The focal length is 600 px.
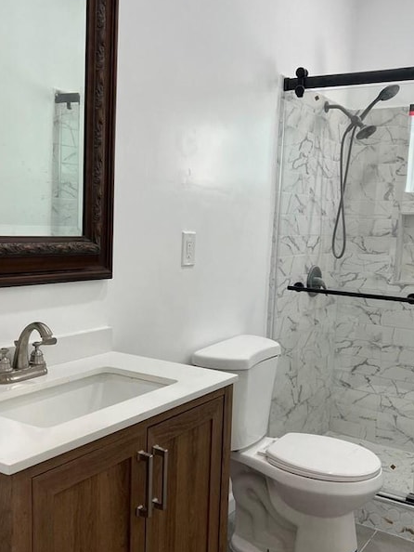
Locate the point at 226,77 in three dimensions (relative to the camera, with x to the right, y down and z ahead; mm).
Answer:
(77, -757, 2310)

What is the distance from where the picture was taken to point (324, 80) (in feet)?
8.73

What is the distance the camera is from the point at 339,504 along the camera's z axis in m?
2.03

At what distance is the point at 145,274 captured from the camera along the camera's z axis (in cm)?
197

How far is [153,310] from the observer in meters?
2.02

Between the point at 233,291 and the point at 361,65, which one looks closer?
the point at 233,291

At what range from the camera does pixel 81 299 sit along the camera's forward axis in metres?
1.72

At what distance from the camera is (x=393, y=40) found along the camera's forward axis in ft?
11.1

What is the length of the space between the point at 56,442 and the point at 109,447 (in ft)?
0.49

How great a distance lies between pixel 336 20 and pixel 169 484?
2.71m

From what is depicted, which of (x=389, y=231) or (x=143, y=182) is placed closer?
(x=143, y=182)

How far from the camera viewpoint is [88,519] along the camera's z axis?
118 cm

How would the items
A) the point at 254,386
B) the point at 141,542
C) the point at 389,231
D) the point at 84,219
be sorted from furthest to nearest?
the point at 389,231
the point at 254,386
the point at 84,219
the point at 141,542

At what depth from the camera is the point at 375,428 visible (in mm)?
3025

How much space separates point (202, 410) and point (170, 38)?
1219 millimetres

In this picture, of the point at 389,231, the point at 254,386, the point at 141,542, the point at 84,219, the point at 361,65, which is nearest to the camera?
the point at 141,542

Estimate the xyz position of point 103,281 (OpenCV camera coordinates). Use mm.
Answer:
(-310, 16, 1799)

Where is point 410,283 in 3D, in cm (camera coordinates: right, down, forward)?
(93, 4, 270)

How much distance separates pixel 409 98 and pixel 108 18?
1466mm

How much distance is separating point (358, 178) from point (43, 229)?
1689mm

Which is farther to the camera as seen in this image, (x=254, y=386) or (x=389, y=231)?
(x=389, y=231)

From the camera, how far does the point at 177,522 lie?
145cm

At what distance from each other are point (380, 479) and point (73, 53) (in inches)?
66.7
